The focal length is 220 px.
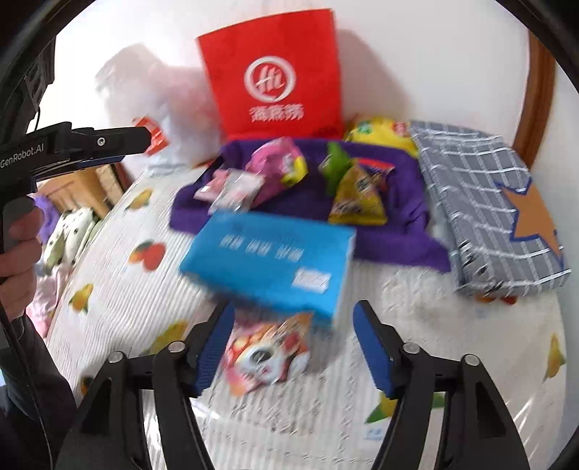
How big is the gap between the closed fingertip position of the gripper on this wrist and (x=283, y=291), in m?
0.038

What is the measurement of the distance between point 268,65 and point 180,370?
1.261ft

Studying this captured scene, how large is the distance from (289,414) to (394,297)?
0.151 meters

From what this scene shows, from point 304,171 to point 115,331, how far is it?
33.5cm

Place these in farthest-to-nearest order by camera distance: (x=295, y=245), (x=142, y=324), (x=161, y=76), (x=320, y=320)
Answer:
1. (x=161, y=76)
2. (x=142, y=324)
3. (x=295, y=245)
4. (x=320, y=320)

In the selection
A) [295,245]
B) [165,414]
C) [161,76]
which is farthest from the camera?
[161,76]

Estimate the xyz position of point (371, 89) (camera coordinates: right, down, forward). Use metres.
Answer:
(0.157, -0.312, 0.348)

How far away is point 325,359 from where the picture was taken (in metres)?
0.179

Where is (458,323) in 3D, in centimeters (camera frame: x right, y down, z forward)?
(16.9, 8.1, 17.3)

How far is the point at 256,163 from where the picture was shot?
0.943 feet

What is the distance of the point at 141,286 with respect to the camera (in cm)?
25.3

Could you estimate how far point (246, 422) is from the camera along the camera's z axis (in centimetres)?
14.5

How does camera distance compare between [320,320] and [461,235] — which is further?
[461,235]

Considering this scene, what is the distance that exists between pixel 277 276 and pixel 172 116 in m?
0.373

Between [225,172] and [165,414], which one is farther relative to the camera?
[225,172]

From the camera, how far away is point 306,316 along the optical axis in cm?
15.2

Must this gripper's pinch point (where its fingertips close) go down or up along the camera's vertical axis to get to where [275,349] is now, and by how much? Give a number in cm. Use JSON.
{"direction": "down", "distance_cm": 3.4}

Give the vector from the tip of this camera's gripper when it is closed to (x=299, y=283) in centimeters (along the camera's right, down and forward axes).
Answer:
(0.3, -0.8, 3.9)

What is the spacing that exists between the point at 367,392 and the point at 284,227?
0.167 meters

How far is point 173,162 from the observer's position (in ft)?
1.348

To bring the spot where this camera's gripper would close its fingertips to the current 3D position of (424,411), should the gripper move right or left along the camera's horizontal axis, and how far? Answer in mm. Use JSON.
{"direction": "right", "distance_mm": 37}

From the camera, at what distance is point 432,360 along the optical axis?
63mm

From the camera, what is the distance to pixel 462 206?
0.207 meters

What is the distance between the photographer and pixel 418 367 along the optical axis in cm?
6.1

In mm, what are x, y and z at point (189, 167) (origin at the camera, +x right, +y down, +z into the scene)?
(-229, -171, 430)

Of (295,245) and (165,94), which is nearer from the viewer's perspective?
(295,245)

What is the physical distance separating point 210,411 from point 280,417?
0.066 meters
